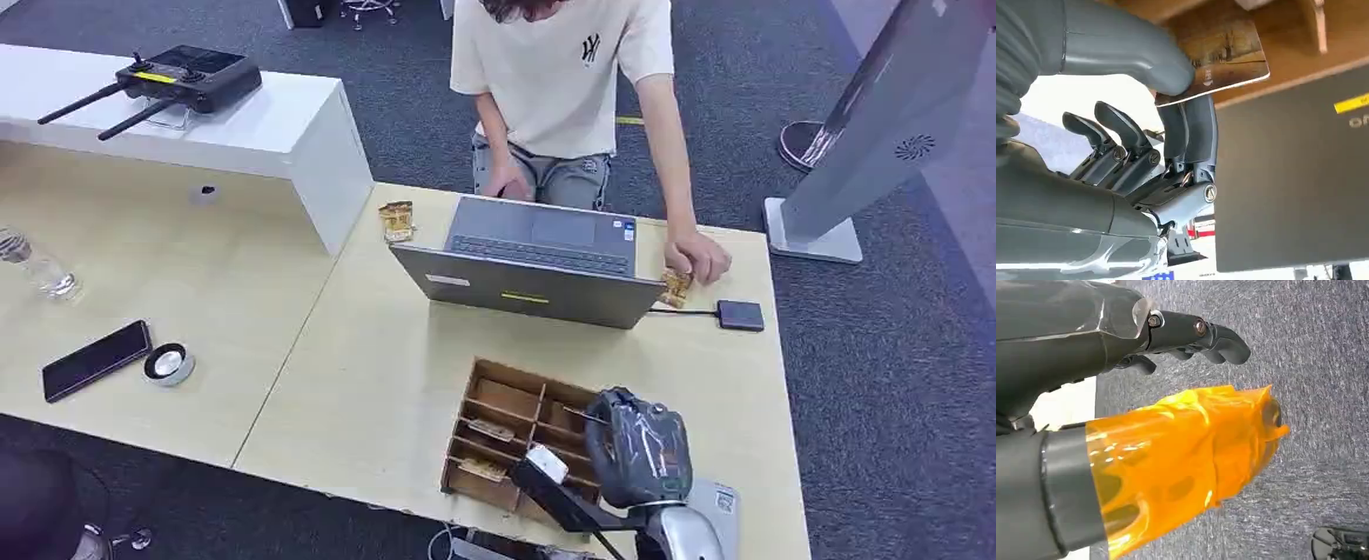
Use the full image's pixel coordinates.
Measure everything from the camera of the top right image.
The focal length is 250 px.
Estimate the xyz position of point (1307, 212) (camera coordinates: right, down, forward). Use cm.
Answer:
(11.0, 6.4, 21.5)

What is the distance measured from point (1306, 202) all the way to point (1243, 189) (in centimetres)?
6.3

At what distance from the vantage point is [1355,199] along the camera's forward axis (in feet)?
0.66

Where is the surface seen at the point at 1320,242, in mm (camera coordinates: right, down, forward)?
(111, 82, 197)

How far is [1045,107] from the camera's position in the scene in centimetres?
37.8

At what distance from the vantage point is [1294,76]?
15.1 cm

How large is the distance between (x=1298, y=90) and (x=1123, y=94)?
24.0cm

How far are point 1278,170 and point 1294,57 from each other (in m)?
0.13

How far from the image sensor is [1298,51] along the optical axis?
15.6cm

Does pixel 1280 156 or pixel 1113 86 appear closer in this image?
pixel 1280 156

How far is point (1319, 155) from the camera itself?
0.781 ft

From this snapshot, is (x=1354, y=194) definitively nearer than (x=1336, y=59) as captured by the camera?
No

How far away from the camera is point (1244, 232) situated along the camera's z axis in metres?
0.23

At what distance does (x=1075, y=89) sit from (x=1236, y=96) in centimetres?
26.1

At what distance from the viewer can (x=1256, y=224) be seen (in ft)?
0.77

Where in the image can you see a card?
[1219,64]

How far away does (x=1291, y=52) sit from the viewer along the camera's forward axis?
0.16 metres

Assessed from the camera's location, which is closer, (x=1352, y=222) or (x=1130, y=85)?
(x=1352, y=222)
